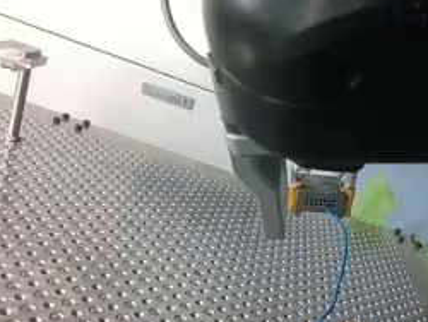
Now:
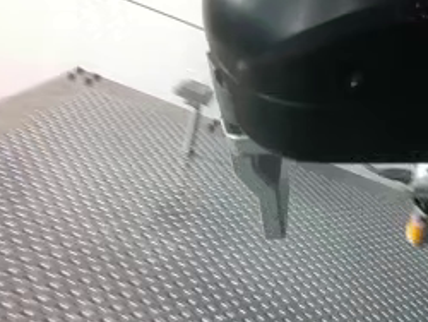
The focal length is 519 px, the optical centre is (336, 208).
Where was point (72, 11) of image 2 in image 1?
out of view
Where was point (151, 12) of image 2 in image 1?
[14, 21]
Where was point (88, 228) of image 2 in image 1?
out of view
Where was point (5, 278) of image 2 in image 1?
out of view
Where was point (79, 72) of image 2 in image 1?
out of view
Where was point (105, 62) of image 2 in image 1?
out of view
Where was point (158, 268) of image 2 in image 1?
out of view
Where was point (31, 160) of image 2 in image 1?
out of view
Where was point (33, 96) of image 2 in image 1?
out of view
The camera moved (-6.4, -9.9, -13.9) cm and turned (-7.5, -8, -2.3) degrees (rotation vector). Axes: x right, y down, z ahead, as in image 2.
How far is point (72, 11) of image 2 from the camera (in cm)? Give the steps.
Match in image 1: out of view, so can't triangulate
Depth ≈ 132.6 cm
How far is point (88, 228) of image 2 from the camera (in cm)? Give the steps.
Match in image 1: out of view, so can't triangulate
Depth ≈ 57.0 cm
